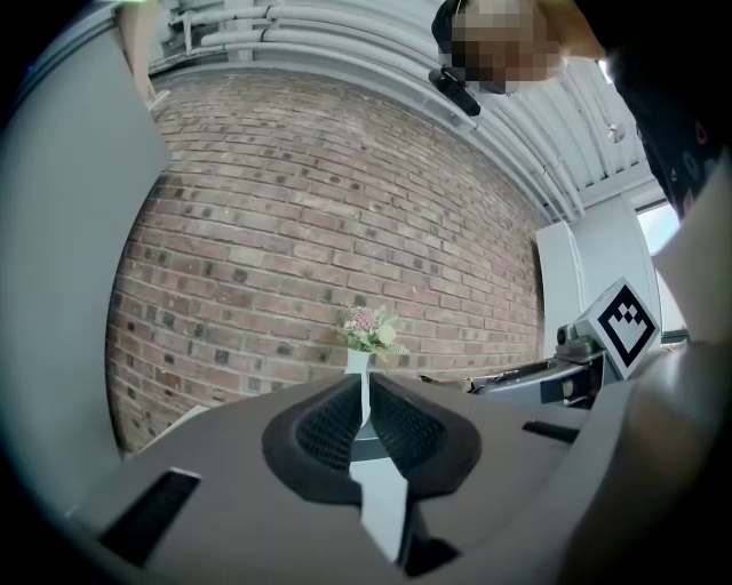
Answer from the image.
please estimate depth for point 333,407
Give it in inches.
It's roughly 2.8 inches from the lens.
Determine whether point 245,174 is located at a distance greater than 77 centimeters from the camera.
No
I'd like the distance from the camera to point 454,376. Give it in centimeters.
Estimated at 64.3 centimeters.
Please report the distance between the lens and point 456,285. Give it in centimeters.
Close to 71.0 centimeters.
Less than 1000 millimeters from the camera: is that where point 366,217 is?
Yes
